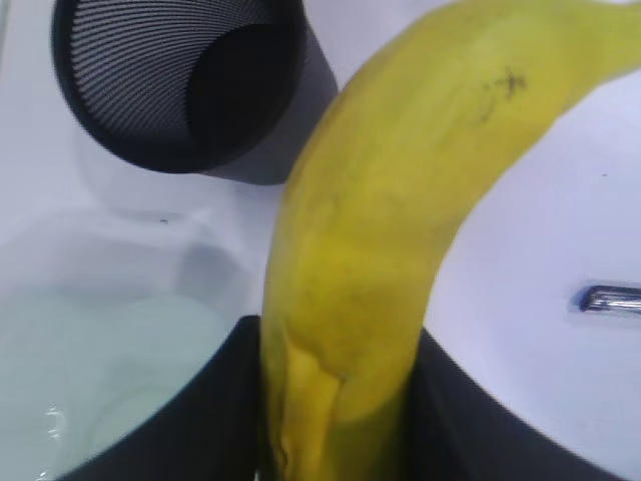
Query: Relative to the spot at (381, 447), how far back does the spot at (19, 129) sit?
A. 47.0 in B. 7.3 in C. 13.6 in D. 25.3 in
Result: B
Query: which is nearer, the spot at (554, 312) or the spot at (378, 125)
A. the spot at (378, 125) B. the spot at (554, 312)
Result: A
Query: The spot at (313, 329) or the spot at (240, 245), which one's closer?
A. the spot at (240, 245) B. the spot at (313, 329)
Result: B
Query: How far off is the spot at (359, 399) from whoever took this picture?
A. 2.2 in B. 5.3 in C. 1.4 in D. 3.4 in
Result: D
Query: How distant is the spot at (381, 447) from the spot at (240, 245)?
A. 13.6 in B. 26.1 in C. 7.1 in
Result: C
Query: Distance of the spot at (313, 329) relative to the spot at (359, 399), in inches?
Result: 0.6 in
